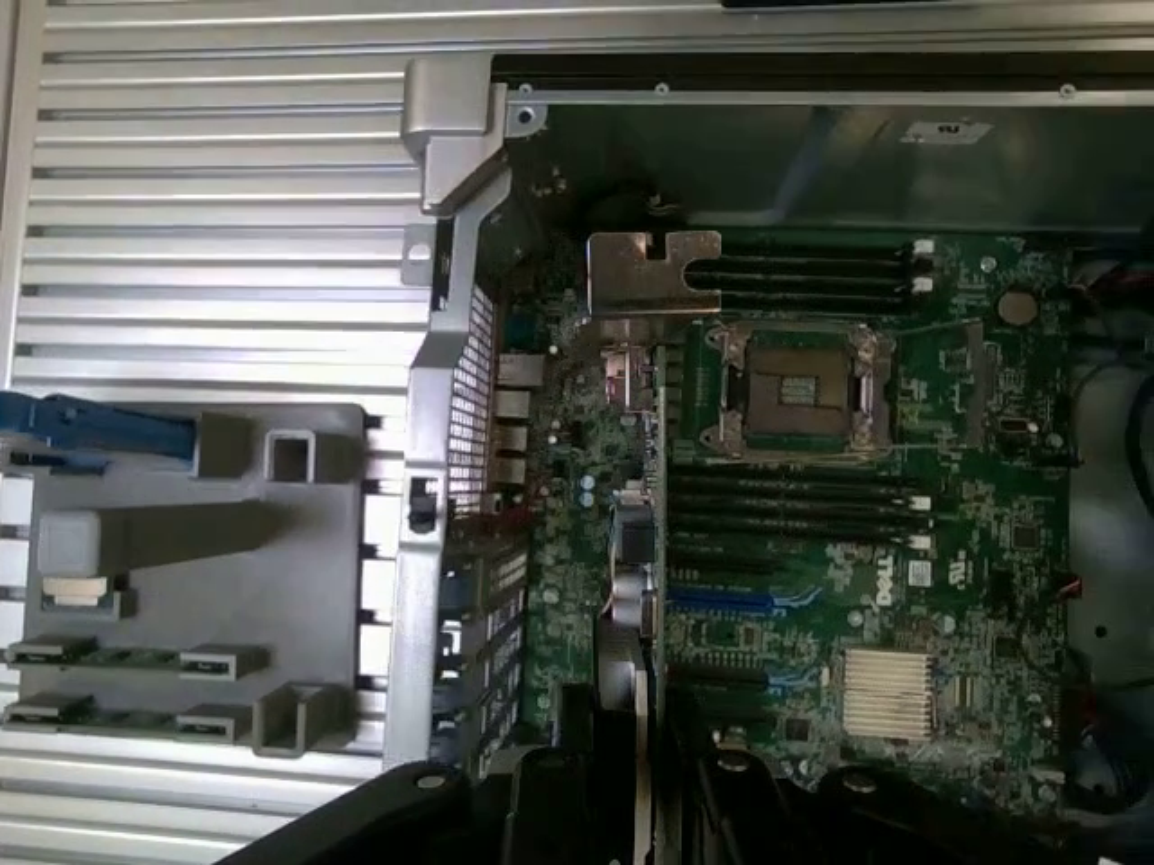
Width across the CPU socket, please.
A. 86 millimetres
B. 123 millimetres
A
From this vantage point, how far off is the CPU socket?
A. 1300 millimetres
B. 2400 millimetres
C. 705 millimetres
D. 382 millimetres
D
